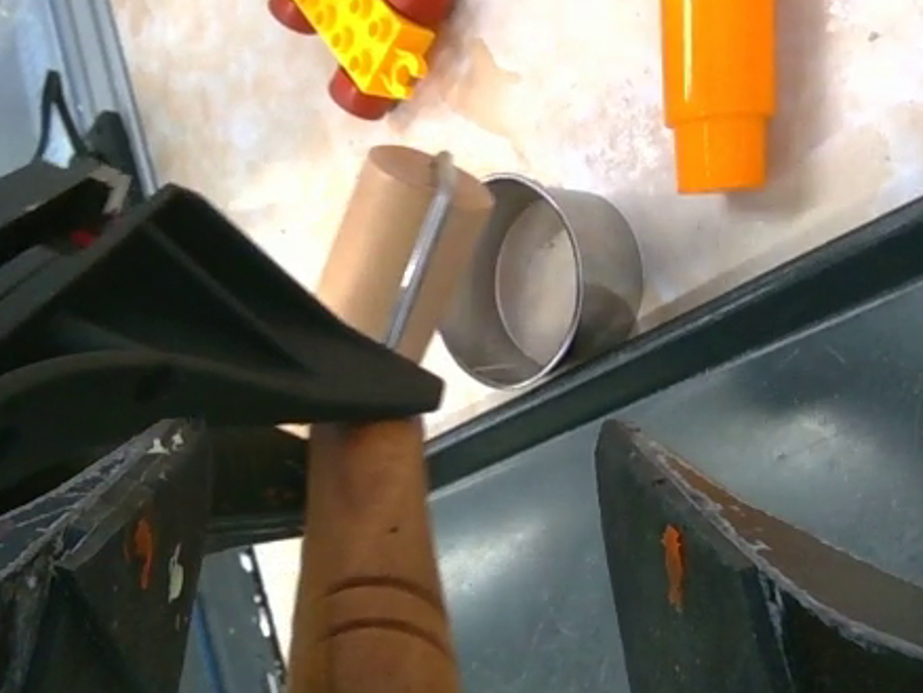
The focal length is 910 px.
- How far are the tips of the gripper jaws from the rolling pin at [374, 668]? [centimetres] Digits only.
= 3.8
